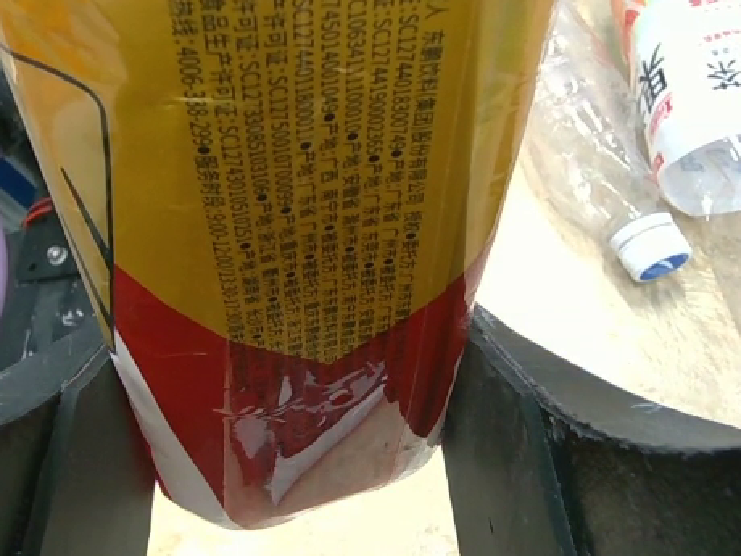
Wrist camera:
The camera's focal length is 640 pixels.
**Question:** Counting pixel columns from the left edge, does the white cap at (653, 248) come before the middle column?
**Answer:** No

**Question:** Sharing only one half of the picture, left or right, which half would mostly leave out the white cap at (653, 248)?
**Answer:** Left

